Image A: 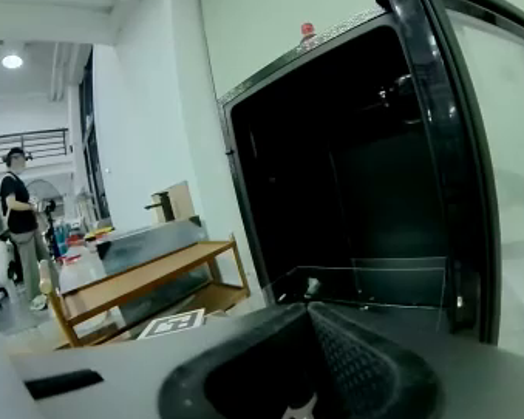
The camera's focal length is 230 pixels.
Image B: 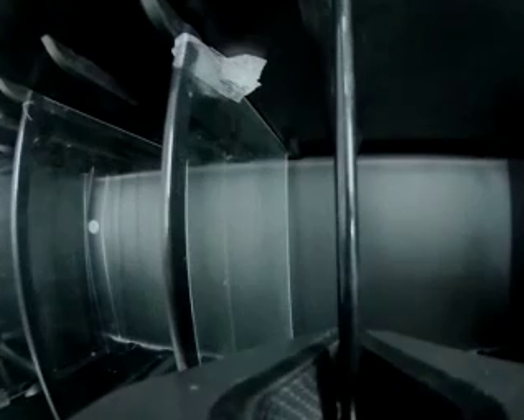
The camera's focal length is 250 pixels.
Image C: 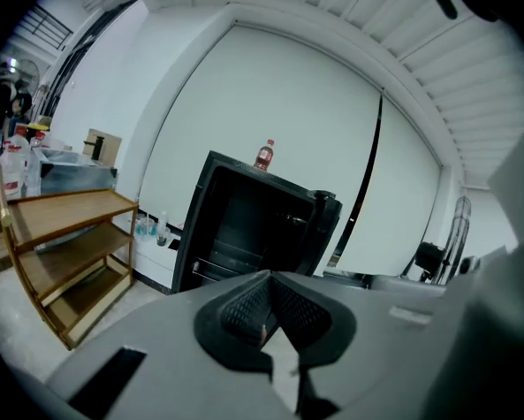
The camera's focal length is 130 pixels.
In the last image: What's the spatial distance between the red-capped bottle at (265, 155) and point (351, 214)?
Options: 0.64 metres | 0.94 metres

0.94 metres

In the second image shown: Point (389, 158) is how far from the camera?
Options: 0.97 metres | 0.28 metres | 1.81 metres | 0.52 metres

0.28 metres

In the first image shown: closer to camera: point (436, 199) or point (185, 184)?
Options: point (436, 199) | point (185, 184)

point (436, 199)

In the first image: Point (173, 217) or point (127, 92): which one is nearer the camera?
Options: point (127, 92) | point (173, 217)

point (173, 217)

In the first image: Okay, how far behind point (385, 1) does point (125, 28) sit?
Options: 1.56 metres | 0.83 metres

1.56 metres

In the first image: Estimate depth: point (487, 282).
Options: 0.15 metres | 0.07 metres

0.15 metres

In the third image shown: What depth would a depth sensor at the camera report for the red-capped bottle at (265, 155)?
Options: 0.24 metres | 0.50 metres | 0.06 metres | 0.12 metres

0.50 metres

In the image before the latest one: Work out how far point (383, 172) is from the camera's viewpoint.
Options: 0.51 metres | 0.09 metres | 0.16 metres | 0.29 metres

0.29 metres

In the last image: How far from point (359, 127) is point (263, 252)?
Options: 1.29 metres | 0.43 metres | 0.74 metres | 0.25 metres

1.29 metres

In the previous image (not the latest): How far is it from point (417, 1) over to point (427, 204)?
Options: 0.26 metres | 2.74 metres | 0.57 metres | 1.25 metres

0.26 metres

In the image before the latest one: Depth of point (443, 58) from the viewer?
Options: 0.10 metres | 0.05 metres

0.10 metres

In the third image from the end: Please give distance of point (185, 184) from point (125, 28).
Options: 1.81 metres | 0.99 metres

1.81 metres

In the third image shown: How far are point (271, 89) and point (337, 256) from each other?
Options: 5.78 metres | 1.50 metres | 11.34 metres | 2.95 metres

1.50 metres

